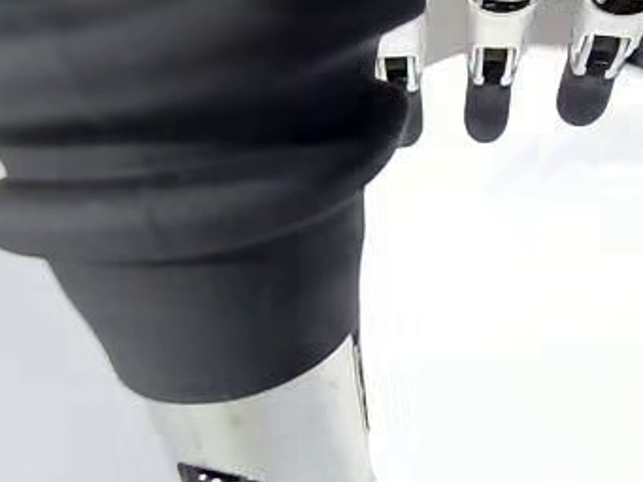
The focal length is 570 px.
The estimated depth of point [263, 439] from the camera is 68 millimeters.
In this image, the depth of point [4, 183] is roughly 60 millimeters.
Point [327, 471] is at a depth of 73 millimeters.
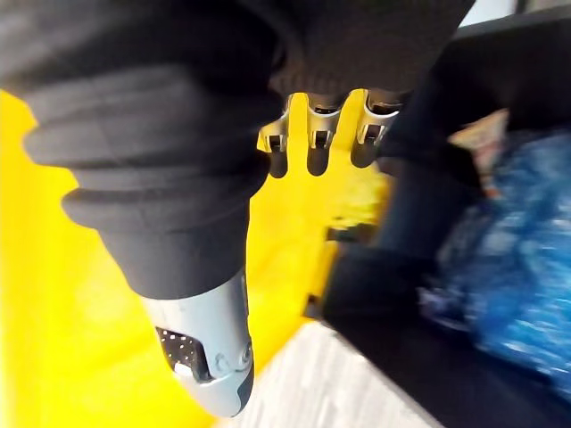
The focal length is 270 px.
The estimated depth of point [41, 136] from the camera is 48 millimeters.
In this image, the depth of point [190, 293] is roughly 61 millimeters.
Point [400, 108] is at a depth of 108 millimeters.
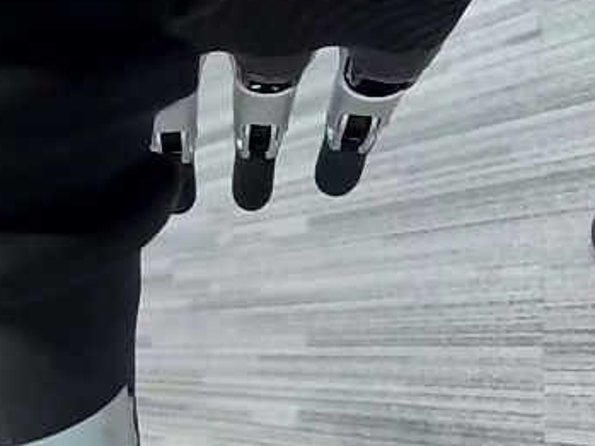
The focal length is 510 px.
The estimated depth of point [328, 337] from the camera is 697 millimeters.
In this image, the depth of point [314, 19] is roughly 70 millimeters.
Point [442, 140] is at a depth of 765 millimeters.
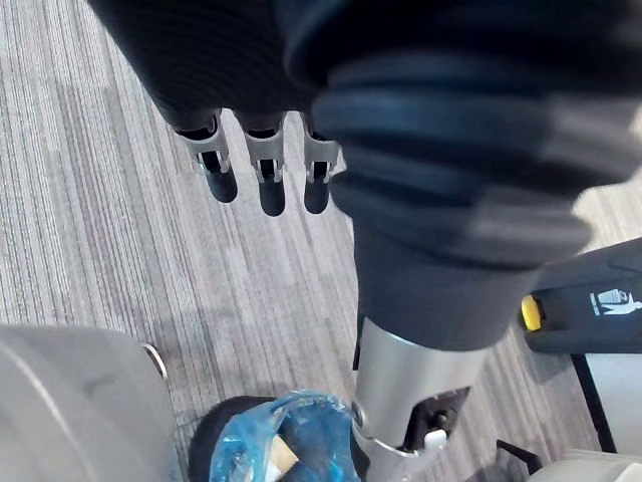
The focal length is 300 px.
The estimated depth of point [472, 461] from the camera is 838 millimeters.
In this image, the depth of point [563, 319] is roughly 1016 millimeters.
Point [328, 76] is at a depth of 57 millimeters.
